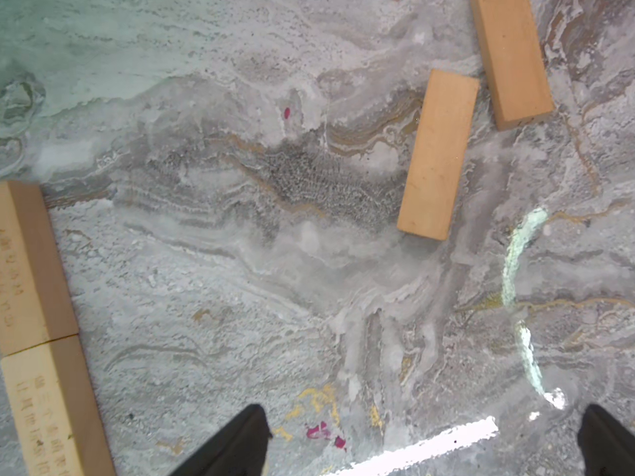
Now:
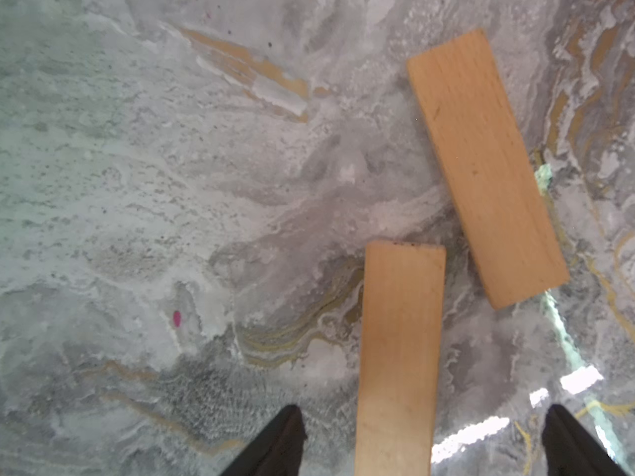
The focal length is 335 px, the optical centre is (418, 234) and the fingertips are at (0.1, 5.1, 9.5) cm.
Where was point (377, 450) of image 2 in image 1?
[416, 202]
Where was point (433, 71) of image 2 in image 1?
out of view
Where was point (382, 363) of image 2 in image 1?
[430, 144]
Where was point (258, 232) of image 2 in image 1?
[354, 65]
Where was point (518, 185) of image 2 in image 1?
[528, 46]
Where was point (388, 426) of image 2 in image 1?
[426, 187]
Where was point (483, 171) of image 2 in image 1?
[509, 36]
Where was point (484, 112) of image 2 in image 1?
[513, 2]
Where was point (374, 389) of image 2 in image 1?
[422, 160]
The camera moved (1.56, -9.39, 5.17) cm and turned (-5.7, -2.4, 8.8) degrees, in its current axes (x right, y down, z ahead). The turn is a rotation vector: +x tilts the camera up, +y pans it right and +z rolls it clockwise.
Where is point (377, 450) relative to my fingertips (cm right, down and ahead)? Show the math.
Same point in image 1: (416, 202)
Lens distortion: small
Corrected for the turn = (416, 202) rotated by (5.7, 2.4, -8.8) degrees = (423, 168)
Shift in y = 168 − 450 = -282 px
Pixels from centre = 168 − 234 = -66 px
Depth = (focal length × move down − pixels from centre × move ahead) / shift = (335 × (-9.39) − (-66) × 5.17) / (-282) = (-3145.65 − (-341.22)) / (-282) = -2804.43 / (-282) = 9.9 cm
Right of the camera ≈ -1.2 cm
Down from the camera ≈ 6.0 cm
Offset = (right, down, depth) − fingertips = (-1.2, 6.0, 9.9) − (0.1, 5.1, 9.5) = (-1.3, 0.9, 0.4) cm
Would closing now pinch that exact spot? maybe
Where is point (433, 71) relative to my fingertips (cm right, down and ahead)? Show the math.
Same point in image 1: out of view, so can't triangulate
Depth by eye ≈ 9.8 cm
Right of the camera ≈ 0.4 cm
Down from the camera ≈ -4.4 cm
Offset = (right, down, depth) − fingertips = (0.4, -4.4, 9.8) − (0.1, 5.1, 9.5) = (0.3, -9.5, 0.3) cm
Would closing now pinch that exact spot? no
